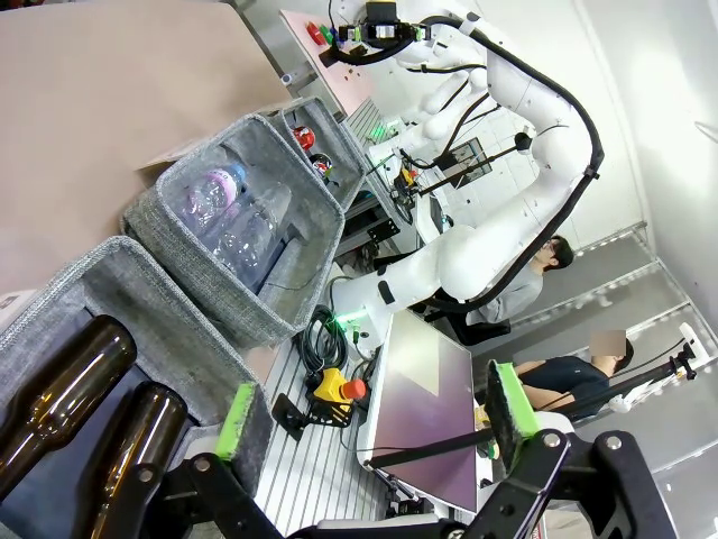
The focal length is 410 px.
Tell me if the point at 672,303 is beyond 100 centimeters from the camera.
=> yes
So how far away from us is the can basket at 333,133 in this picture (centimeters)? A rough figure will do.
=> 91
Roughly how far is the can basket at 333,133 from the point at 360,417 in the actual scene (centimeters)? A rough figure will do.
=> 67
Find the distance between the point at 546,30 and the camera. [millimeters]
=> 2241
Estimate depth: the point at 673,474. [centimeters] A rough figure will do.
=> 190
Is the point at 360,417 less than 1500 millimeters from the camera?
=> yes
